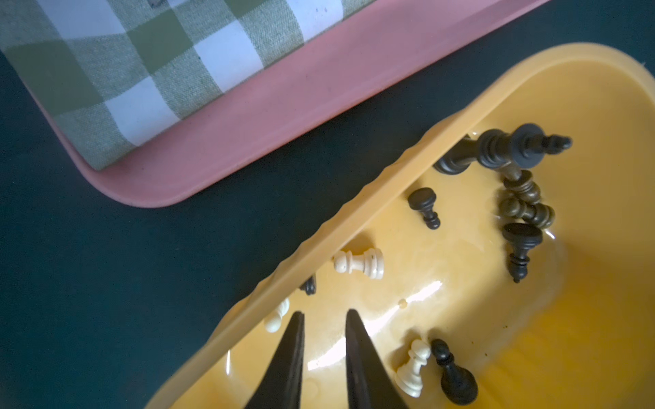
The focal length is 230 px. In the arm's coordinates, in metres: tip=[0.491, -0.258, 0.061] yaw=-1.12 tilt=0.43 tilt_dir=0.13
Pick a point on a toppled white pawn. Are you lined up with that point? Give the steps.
Toppled white pawn: pixel (369, 263)
Where the gripper would land: (316, 291)
Error right in the image ≈ 0.030 m
Error up in the image ≈ 0.014 m
Image right, in the arm's axes = (cos(yaw), sin(yaw)) = (cos(-1.12), sin(-1.12)) = (0.436, -0.900)
Image up, in the arm's axes = (-sin(yaw), cos(yaw)) = (0.900, 0.436)
Move = error right * image right + error up * image up = 0.030 * (0.436, -0.900) + 0.014 * (0.900, 0.436) = (0.026, -0.021) m
Goal = tip + move = (0.491, -0.258) + (0.026, -0.021) = (0.517, -0.279) m
Length of the move = sqrt(0.026^2 + (-0.021)^2) = 0.033 m
Lined up (within 0.02 m)? 0.033 >= 0.02, so no
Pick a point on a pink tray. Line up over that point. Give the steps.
Pink tray: pixel (399, 34)
Where the gripper would land: (316, 291)
Error right in the image ≈ 0.045 m
Error up in the image ≈ 0.129 m
Image right, in the arm's axes = (cos(yaw), sin(yaw)) = (cos(-1.12), sin(-1.12)) = (0.436, -0.900)
Image up, in the arm's axes = (-sin(yaw), cos(yaw)) = (0.900, 0.436)
Move = error right * image right + error up * image up = 0.045 * (0.436, -0.900) + 0.129 * (0.900, 0.436) = (0.136, 0.016) m
Goal = tip + move = (0.491, -0.258) + (0.136, 0.016) = (0.627, -0.242) m
Length of the move = sqrt(0.136^2 + 0.016^2) = 0.137 m
Lined up before moving (within 0.02 m)? 0.137 >= 0.02, so no
